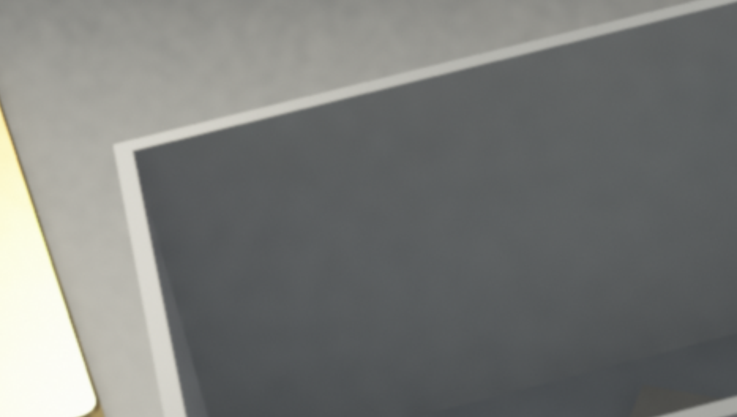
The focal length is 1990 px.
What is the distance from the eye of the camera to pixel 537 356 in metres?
0.814

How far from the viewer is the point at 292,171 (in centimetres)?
73.0

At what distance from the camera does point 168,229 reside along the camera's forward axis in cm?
73.4

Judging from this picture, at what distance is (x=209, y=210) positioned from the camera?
2.403 ft

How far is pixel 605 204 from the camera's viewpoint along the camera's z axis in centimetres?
77.1

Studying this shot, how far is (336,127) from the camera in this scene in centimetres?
72.1

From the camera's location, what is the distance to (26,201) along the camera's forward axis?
0.956 metres

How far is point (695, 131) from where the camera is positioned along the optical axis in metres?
0.758
